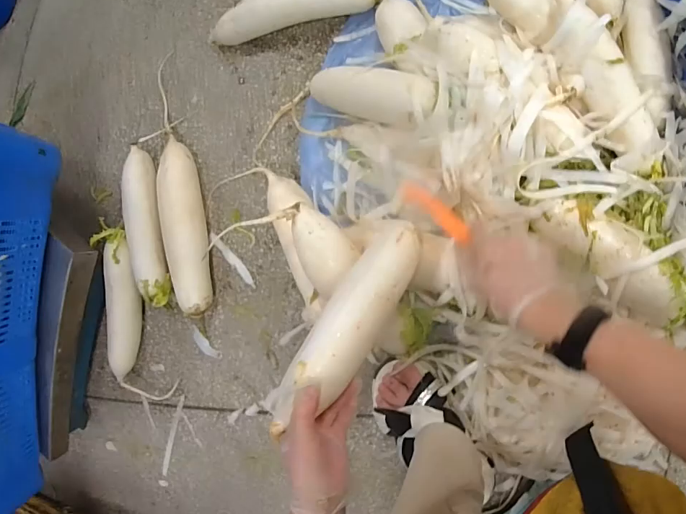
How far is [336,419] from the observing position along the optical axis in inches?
16.70

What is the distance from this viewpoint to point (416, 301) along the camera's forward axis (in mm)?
535

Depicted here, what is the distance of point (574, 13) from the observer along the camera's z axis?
0.372 meters

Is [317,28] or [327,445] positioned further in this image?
[317,28]

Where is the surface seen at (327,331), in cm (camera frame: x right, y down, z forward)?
(-1.5, 6.8, 40.9)

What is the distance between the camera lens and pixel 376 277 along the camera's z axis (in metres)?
0.426

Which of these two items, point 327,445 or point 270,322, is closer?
point 327,445

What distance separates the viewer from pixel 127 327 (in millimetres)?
648

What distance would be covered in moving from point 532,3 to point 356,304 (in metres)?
0.391

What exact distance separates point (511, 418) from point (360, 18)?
57.6 cm

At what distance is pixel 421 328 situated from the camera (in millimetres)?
508

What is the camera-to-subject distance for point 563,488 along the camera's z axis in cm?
35.2

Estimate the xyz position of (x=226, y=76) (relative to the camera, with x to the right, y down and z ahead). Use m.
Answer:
(-0.194, -0.279, 0.639)

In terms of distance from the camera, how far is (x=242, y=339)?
2.107ft

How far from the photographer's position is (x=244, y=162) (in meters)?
0.632

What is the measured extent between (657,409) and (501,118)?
12.13 inches

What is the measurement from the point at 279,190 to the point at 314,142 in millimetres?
75

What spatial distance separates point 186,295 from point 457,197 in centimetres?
39.0

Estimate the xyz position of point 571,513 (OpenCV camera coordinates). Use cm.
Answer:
(19.8, 23.6, 31.6)

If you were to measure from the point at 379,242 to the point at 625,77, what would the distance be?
1.062 feet
